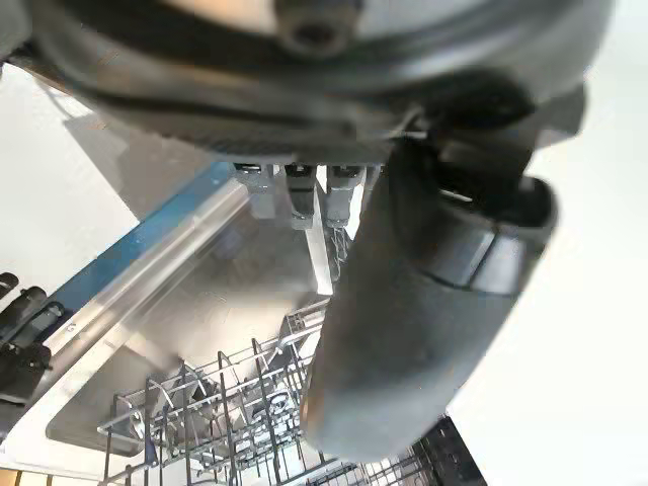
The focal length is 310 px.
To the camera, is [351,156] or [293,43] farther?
[351,156]

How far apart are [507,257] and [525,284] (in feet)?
0.04

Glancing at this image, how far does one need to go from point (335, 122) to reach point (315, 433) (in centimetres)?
10.0

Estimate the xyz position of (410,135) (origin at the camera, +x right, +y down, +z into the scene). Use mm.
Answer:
(15, -24, 62)

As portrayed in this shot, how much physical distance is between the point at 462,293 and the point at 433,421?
51 mm

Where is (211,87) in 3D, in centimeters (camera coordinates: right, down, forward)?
(-2.5, -3.4, 6.1)

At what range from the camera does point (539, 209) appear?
62 mm

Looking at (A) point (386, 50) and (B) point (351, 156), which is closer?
(A) point (386, 50)

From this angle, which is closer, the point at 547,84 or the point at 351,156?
the point at 547,84

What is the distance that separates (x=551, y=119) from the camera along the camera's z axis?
0.188 feet

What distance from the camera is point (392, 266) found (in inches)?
2.50

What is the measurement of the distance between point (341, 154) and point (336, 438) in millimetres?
87

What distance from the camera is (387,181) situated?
6.5 cm

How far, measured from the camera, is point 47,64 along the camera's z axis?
0.208 feet

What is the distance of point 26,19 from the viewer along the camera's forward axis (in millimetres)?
54

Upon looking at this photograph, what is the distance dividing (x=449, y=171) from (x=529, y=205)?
0.72 inches

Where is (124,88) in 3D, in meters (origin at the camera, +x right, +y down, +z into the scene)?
(-0.042, -0.033, 0.061)

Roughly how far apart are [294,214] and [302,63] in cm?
8.6

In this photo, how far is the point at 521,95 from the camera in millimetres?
54

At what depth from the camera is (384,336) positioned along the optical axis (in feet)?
0.24

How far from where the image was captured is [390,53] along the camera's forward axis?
0.05 meters
